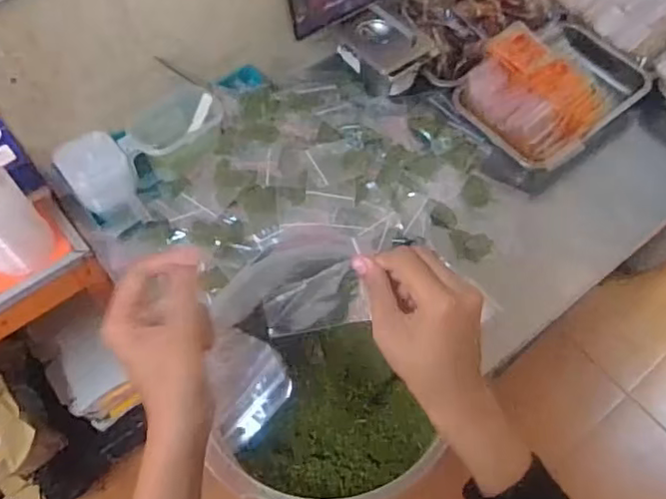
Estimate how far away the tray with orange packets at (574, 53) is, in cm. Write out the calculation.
Opposite edges: (595, 36), (500, 150)
Real span ≈ 24.5 cm
Apparent span = sqrt((595 - 500)^2 + (150 - 36)^2) = 148 px
Focal length ≈ 590 px
Depth = focal length * real span / apparent span = 590 * 24.5 / 148 = 97.7 cm
